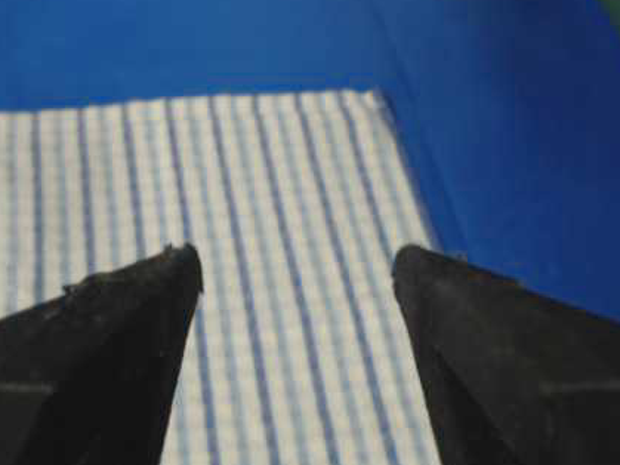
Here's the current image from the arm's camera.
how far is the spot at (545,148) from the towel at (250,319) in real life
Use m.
It comes to 0.213 metres.
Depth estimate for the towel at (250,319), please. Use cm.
48.8 centimetres from the camera.
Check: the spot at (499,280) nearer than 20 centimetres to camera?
Yep.
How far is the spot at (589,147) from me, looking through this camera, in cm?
The depth is 57.8 centimetres.
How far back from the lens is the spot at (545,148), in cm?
Close to 57.6 centimetres.
